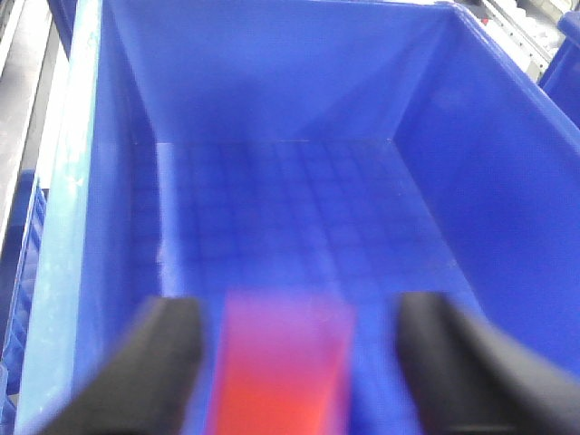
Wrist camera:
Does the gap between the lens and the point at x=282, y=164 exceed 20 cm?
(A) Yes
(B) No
A
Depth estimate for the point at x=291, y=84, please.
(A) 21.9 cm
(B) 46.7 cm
B
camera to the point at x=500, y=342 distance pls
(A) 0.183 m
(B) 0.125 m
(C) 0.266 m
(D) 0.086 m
D
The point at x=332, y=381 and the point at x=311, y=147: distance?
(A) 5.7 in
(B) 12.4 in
B
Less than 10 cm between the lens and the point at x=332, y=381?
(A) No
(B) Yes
A
